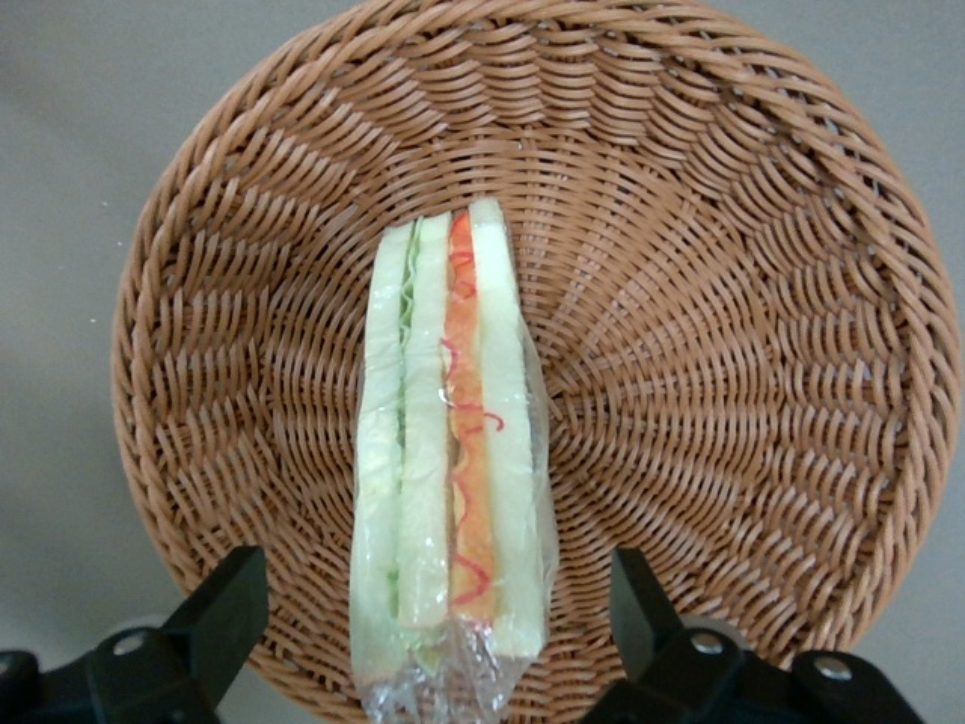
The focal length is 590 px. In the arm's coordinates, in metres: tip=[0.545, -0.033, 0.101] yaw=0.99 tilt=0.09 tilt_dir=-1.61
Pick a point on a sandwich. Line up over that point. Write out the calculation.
Sandwich: pixel (451, 451)
Spot straight below the gripper: (443, 557)
Offset right in the image ~ 0.002 m
Offset up in the image ~ 0.029 m
Image right, in the arm's axes = (cos(yaw), sin(yaw)) = (cos(0.99), sin(0.99)) = (0.549, 0.836)
Image up, in the arm's axes = (-sin(yaw), cos(yaw)) = (-0.836, 0.549)
Move = offset right * image right + offset up * image up = 0.002 * (0.549, 0.836) + 0.029 * (-0.836, 0.549) = (-0.023, 0.018) m
Target = tip + move = (0.545, -0.033) + (-0.023, 0.018) = (0.522, -0.015) m
Distance to move = sqrt((-0.023)**2 + 0.018**2) = 0.029 m
Lined up before moving (within 0.02 m)? 0.029 >= 0.02, so no
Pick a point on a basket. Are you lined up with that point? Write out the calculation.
Basket: pixel (722, 302)
Spot straight below the gripper: (443, 557)
Offset right in the image ~ 0.099 m
Offset up in the image ~ 0.063 m
Image right, in the arm's axes = (cos(yaw), sin(yaw)) = (cos(0.99), sin(0.99)) = (0.549, 0.836)
Image up, in the arm's axes = (-sin(yaw), cos(yaw)) = (-0.836, 0.549)
Move = offset right * image right + offset up * image up = 0.099 * (0.549, 0.836) + 0.063 * (-0.836, 0.549) = (0.002, 0.117) m
Target = tip + move = (0.545, -0.033) + (0.002, 0.117) = (0.547, 0.084) m
Distance to move = sqrt(0.002**2 + 0.117**2) = 0.117 m
Lined up (within 0.02 m)? 0.117 >= 0.02, so no
